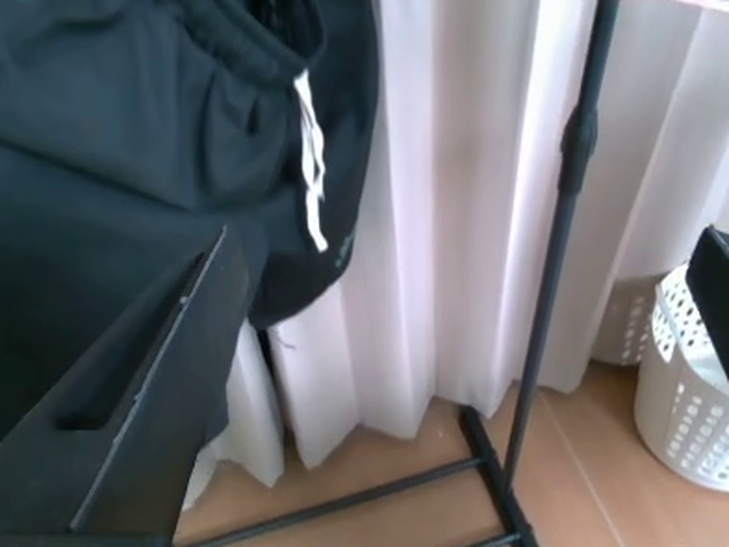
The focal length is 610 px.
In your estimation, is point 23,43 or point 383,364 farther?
point 383,364

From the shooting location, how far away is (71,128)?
360 mm

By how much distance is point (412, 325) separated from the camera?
3.413ft

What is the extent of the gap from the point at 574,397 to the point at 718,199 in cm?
54.2

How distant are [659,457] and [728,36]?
0.83m

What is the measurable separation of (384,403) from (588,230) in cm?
51.2

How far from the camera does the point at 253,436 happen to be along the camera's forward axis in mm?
1108

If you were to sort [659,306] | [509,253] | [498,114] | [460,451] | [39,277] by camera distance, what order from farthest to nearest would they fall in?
[460,451], [659,306], [509,253], [498,114], [39,277]

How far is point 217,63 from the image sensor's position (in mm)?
417

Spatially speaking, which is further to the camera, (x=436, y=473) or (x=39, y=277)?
(x=436, y=473)

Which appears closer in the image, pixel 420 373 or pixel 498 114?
pixel 498 114

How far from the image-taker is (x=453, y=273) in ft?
3.44

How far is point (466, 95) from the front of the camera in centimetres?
81.8

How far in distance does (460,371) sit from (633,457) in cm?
41.9

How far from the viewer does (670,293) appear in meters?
1.20

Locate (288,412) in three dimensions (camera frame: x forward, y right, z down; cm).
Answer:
(109.3, -13.1, 24.7)

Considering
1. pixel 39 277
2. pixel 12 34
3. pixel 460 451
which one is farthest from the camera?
pixel 460 451

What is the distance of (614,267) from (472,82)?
1.579 ft

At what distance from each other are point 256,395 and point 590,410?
0.76 m

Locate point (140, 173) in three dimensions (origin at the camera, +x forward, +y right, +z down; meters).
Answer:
(0.404, -0.141, -0.064)

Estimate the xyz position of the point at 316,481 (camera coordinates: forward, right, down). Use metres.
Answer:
(1.244, -0.094, 0.421)

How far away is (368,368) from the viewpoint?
3.738ft

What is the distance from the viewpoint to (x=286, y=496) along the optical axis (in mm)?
1229
